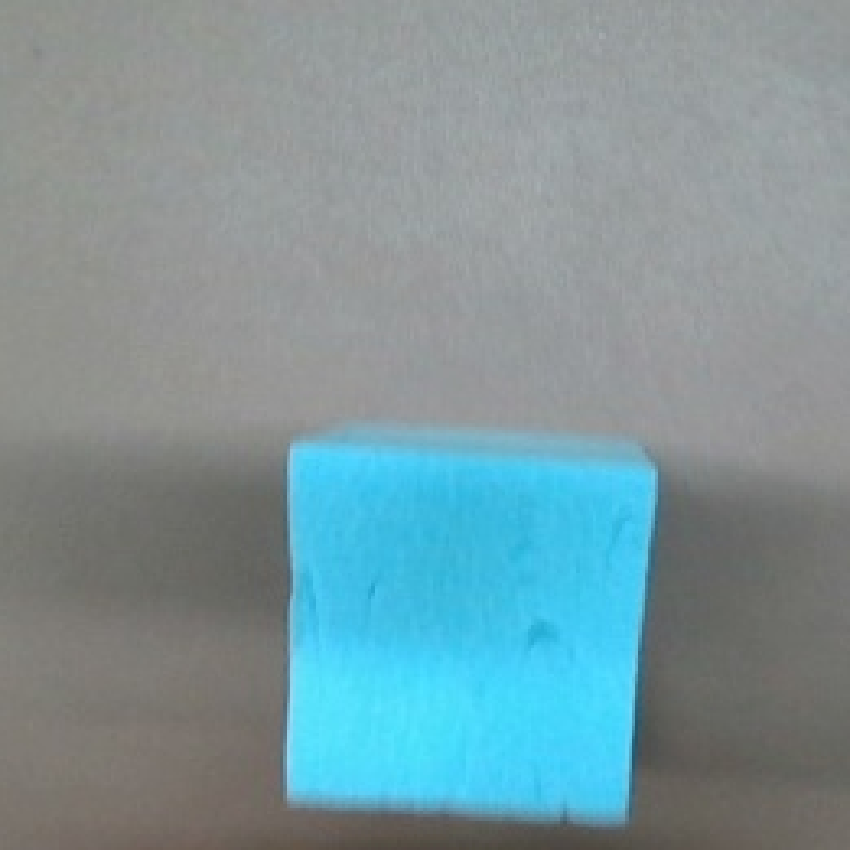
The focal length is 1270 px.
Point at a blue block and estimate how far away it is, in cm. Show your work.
Position in the image: (470, 568)
Edges: (292, 613), (640, 634)
Apparent span = sqrt((640 - 292)^2 + (634 - 613)^2) = 349 px
Actual span: about 5.6 cm
Distance = focal length * actual span / apparent span = 1270 * 5.6 / 349 = 20.4 cm
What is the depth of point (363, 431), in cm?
25.6
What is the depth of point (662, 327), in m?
0.252
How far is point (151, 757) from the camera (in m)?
0.271
